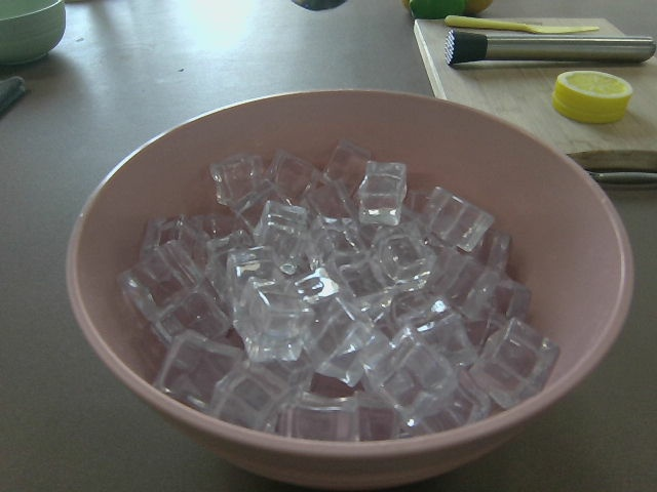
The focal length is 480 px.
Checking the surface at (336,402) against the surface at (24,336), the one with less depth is the surface at (336,402).
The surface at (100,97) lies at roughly 48 cm from the camera.
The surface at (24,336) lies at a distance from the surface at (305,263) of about 16 cm.
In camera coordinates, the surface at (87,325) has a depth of 14 cm.
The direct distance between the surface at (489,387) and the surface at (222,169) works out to 16 cm.
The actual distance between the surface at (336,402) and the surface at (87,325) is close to 8 cm.
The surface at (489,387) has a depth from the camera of 17 cm.
